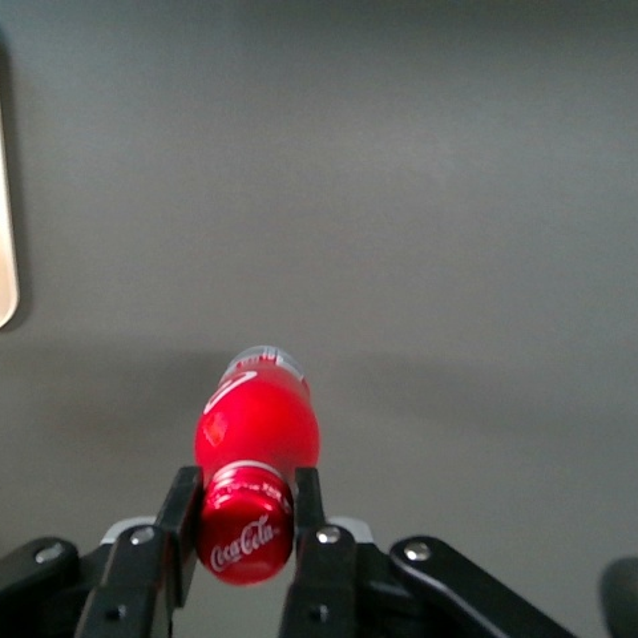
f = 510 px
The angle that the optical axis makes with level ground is 78°.
